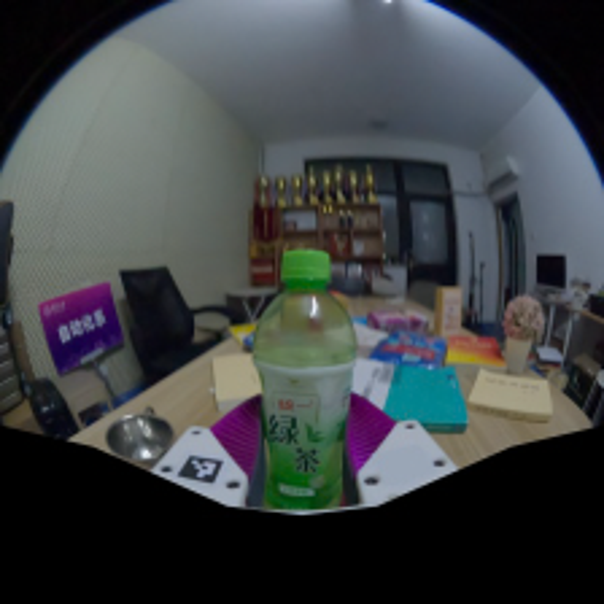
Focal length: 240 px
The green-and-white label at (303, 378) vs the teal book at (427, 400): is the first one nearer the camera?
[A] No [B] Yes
[B] Yes
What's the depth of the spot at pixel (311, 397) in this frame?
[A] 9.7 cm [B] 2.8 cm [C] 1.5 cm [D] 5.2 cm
[A] 9.7 cm
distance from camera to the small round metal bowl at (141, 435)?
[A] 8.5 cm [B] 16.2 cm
[B] 16.2 cm
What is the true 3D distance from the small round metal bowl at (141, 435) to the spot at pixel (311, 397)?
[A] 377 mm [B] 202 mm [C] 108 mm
[B] 202 mm
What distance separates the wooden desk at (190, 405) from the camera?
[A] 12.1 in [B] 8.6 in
[A] 12.1 in
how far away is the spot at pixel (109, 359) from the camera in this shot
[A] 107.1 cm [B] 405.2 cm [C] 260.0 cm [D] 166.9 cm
[A] 107.1 cm
